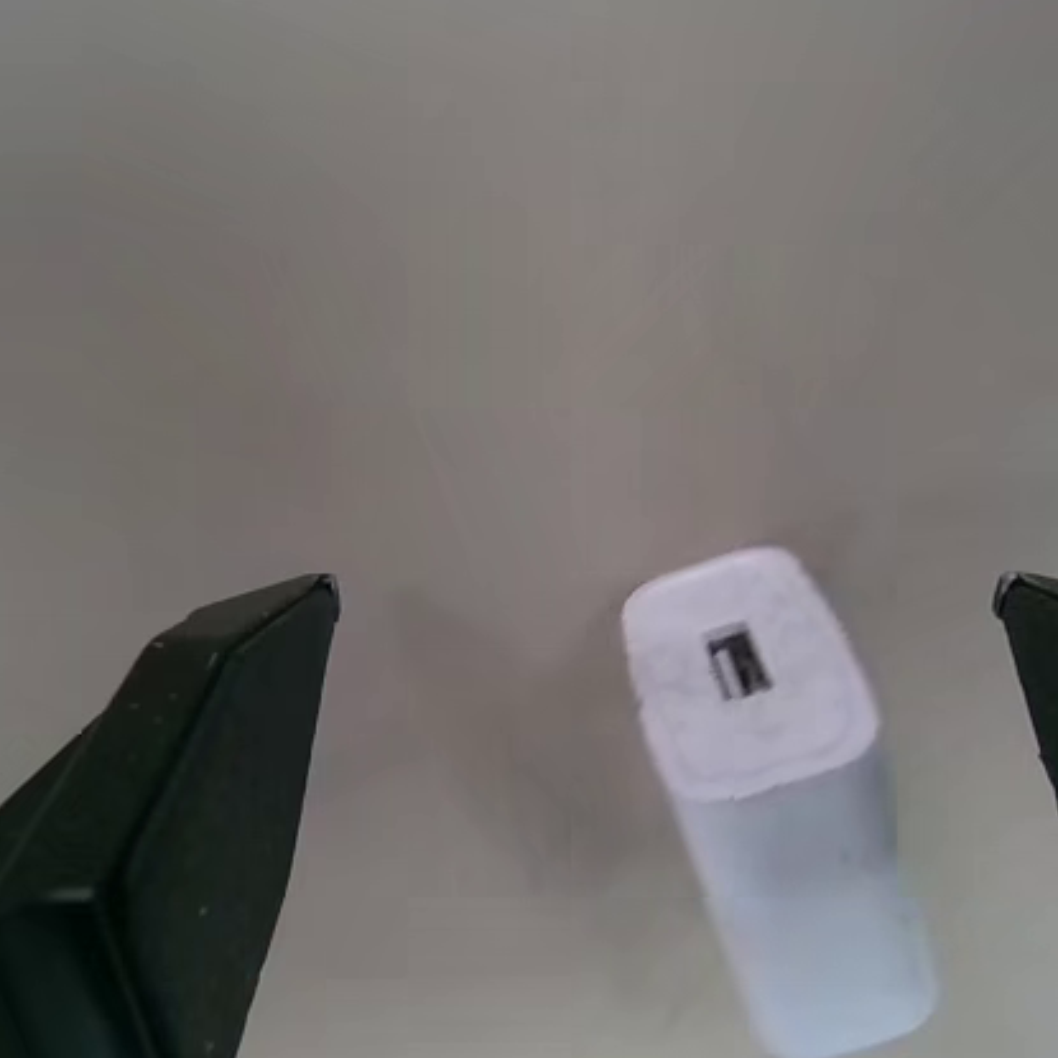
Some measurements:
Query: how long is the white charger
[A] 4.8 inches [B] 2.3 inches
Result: B
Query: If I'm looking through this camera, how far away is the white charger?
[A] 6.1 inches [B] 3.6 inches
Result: B
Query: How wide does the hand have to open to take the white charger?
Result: 0.8 inches
